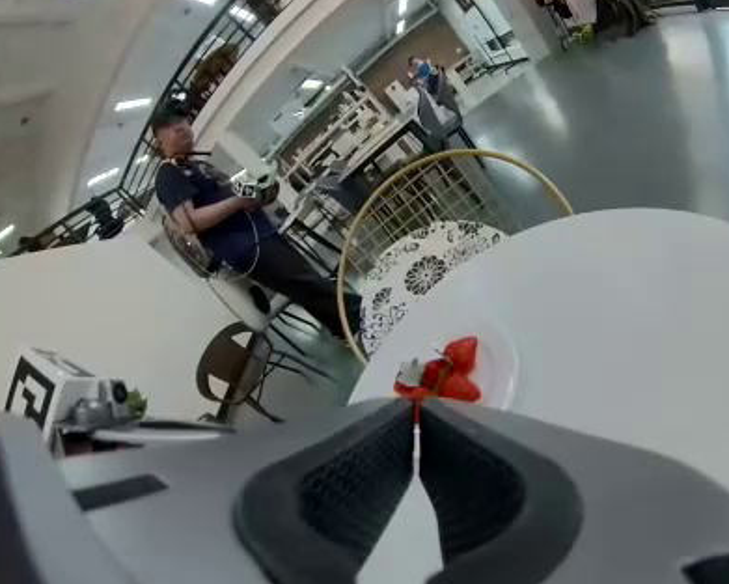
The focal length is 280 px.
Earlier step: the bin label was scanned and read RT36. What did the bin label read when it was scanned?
The bin label read RT36.
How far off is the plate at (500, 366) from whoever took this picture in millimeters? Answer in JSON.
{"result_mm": 232}
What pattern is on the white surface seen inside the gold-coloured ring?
It has a black floral pattern.
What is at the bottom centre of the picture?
It is a dark gripper with two textured fingers.
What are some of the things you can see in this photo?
There are red strawberry-like items on a white plate, a round white table, a gripper, chairs, a gold-rimmed wire basket or chair, and a person in a cap.
